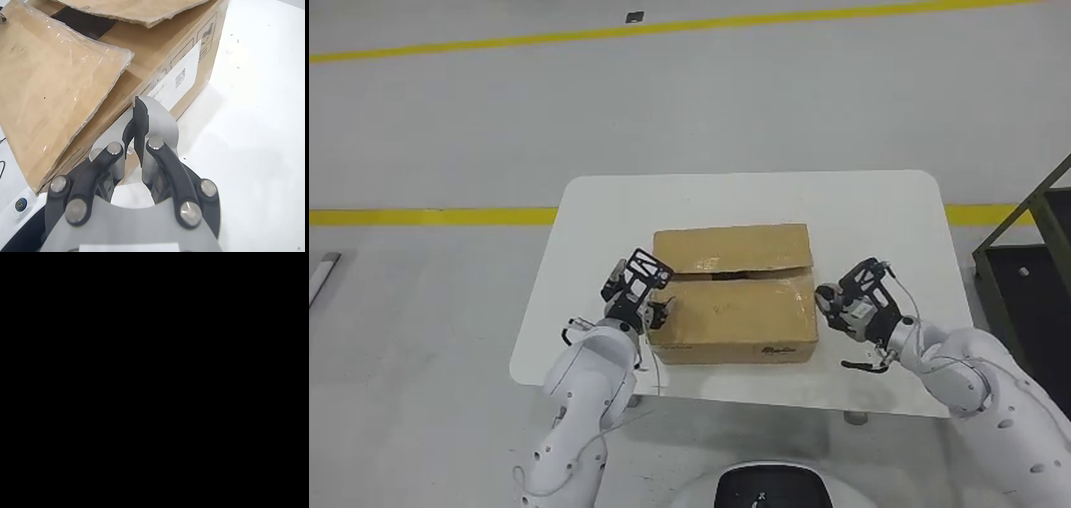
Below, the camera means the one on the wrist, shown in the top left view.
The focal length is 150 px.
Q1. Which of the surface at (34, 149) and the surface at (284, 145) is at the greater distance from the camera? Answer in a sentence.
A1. The surface at (284, 145) sits farther back.

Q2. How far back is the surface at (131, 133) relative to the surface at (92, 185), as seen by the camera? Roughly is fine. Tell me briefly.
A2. 4 centimeters farther.

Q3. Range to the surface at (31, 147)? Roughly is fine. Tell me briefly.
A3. Around 11 centimeters.

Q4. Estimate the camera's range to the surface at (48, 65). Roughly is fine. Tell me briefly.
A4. About 12 centimeters.

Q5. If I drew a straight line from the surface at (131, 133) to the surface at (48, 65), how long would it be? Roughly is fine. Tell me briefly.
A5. Estimated: 10 centimeters.

